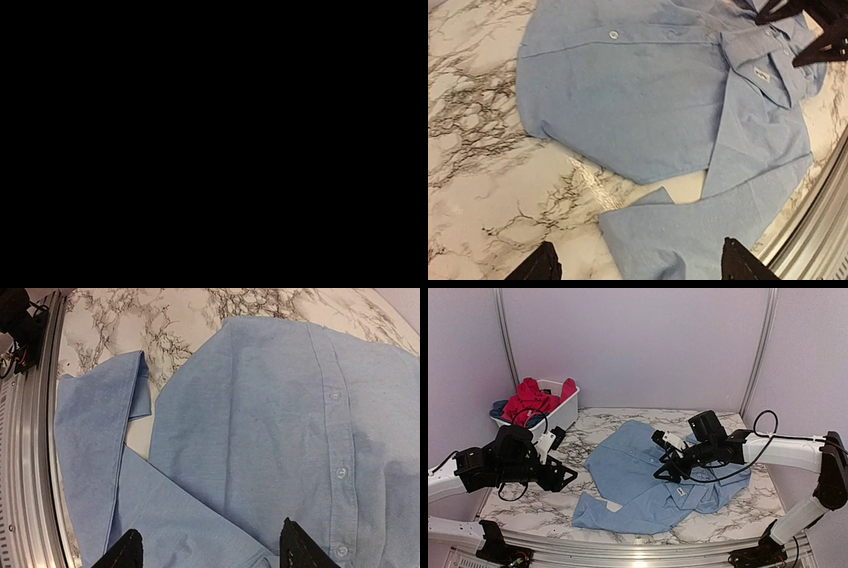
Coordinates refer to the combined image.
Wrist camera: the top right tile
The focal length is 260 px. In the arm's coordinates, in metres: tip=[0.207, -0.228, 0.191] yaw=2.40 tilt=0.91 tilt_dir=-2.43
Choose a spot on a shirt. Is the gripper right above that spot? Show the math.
Shirt: pixel (625, 93)
Spot straight below the gripper: (616, 248)
Offset right in the image ≈ 0.008 m
Offset up in the image ≈ 0.197 m
Image right, in the arm's axes = (cos(yaw), sin(yaw)) = (cos(2.40), sin(2.40)) = (-0.737, 0.675)
Image up, in the arm's axes = (-sin(yaw), cos(yaw)) = (-0.675, -0.737)
Move = offset right × image right + offset up × image up = 0.008 × (-0.737, 0.675) + 0.197 × (-0.675, -0.737) = (-0.139, -0.140) m
New position = tip + move = (0.207, -0.228) + (-0.139, -0.140) = (0.068, -0.368) m
Distance to move = √((-0.139)² + (-0.140)²) = 0.197 m
Lined up (within 0.02 m)? 0.197 ≥ 0.02, so no
